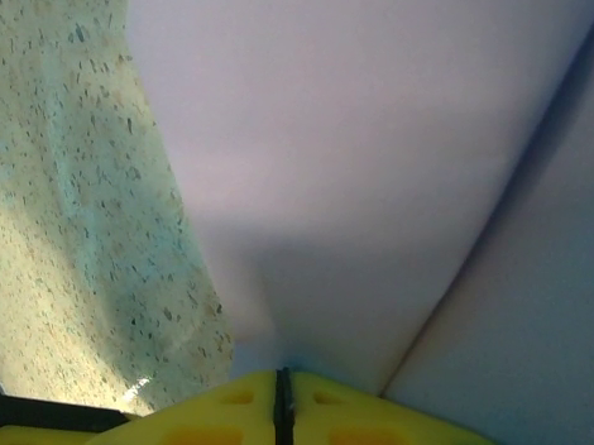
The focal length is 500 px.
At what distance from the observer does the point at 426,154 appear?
6.1 centimetres

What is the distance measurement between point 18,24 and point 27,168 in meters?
0.053

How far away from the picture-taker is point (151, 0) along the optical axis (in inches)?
3.71

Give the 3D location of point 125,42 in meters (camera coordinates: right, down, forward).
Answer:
(-0.038, -0.040, 0.106)

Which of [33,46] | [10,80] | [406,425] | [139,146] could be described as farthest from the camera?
[10,80]

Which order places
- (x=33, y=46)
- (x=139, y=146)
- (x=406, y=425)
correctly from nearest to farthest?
1. (x=406, y=425)
2. (x=139, y=146)
3. (x=33, y=46)

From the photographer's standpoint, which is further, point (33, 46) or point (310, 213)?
point (33, 46)

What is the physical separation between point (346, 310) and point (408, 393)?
0.60 inches

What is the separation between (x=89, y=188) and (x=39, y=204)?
0.050 meters

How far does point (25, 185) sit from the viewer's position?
185 mm

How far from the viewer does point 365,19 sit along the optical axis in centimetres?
6.2

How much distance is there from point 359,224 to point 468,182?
0.018 m

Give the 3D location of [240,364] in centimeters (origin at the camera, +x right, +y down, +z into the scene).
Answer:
(-1.2, 3.0, 10.5)

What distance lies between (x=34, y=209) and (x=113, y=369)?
6.9 centimetres

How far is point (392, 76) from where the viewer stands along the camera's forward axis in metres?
0.061

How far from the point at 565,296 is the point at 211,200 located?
63 mm

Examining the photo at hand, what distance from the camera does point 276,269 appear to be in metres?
0.088

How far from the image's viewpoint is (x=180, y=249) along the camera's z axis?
113 mm

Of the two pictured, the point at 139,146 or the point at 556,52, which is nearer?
the point at 556,52

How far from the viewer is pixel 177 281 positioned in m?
0.118

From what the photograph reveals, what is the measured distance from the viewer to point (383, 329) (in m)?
0.074

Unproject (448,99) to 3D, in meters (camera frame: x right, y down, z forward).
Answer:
(0.017, -0.014, 0.057)
